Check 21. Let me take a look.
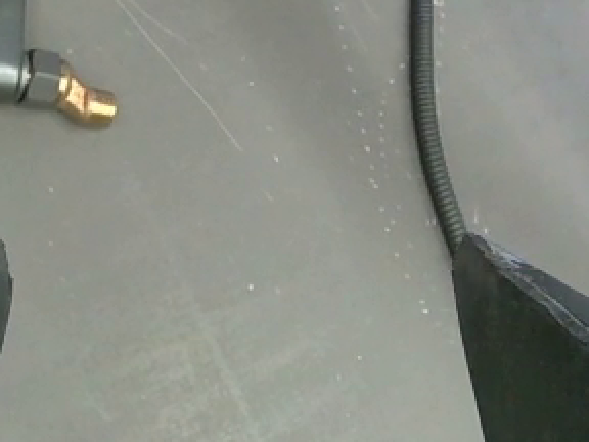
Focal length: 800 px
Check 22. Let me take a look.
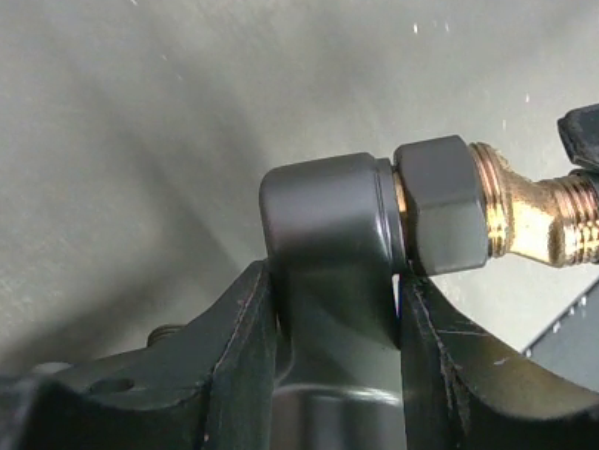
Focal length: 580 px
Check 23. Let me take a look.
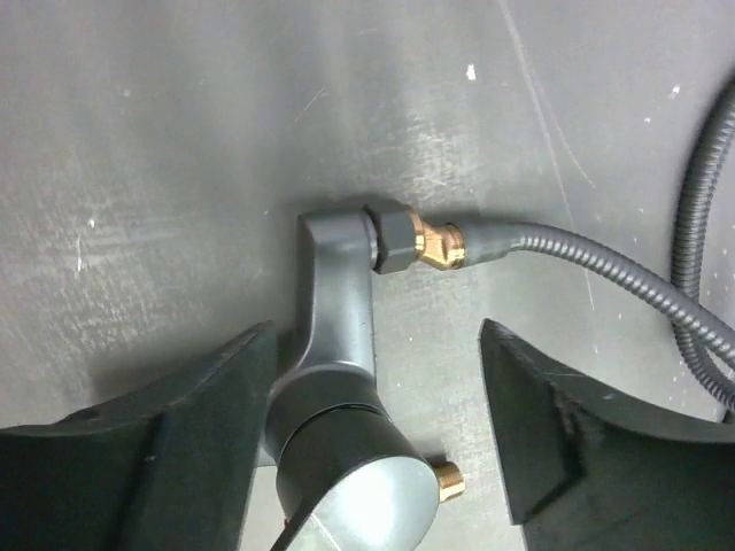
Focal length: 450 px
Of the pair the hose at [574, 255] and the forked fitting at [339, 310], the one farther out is the hose.
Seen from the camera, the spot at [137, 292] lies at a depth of 0.19 m.
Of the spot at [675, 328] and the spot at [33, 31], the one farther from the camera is the spot at [675, 328].
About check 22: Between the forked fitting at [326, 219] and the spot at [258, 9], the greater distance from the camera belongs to the spot at [258, 9].
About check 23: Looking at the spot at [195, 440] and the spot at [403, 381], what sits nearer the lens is the spot at [195, 440].
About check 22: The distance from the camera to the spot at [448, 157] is 0.11 m.
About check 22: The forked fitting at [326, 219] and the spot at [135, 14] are 0.11 m apart.
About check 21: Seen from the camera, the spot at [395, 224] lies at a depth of 0.49 m.
